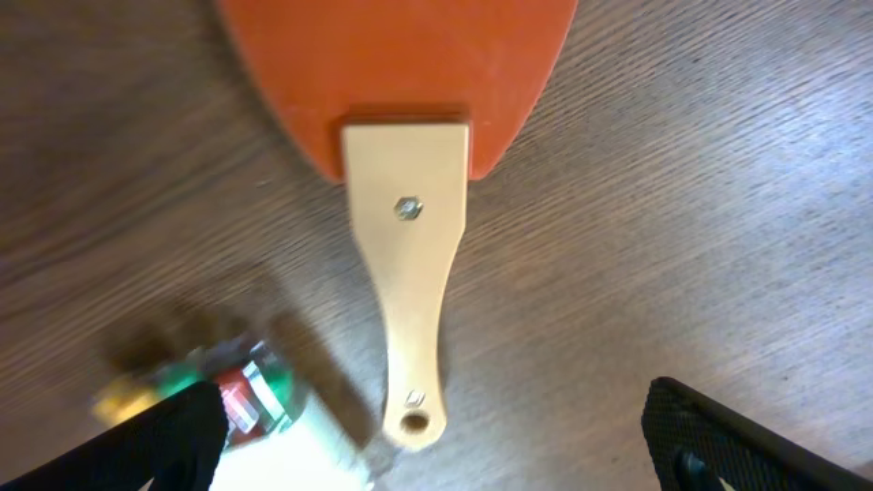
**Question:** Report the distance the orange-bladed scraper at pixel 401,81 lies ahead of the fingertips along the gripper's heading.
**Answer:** Looks like 6 centimetres.

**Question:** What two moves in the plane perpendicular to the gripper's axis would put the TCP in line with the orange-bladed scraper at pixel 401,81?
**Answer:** Move 1 centimetre to the left and 6 centimetres up.

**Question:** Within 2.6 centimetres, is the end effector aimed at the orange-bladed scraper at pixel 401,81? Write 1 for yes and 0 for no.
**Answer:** 0

